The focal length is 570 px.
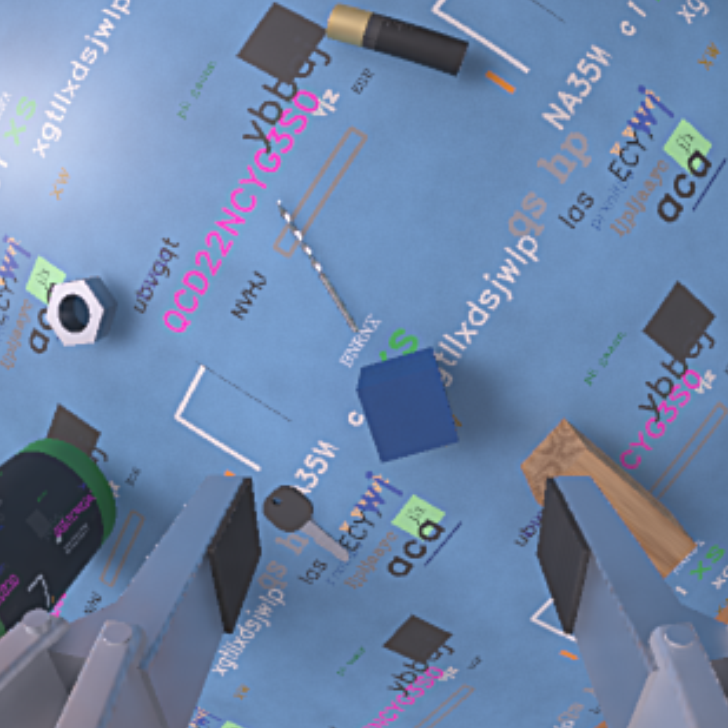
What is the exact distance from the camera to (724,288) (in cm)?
20.5

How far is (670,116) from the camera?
7.43 inches

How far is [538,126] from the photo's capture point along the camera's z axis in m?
0.20

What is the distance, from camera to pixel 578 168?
0.649 ft

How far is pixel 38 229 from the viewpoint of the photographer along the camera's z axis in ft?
0.71

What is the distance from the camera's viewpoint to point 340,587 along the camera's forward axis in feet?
0.83

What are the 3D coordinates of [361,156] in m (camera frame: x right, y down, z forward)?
(-0.001, -0.078, 0.202)

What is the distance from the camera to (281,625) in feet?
0.86

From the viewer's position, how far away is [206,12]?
189mm

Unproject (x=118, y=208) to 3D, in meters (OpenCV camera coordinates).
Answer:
(-0.100, -0.064, 0.212)

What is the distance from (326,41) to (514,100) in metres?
0.07
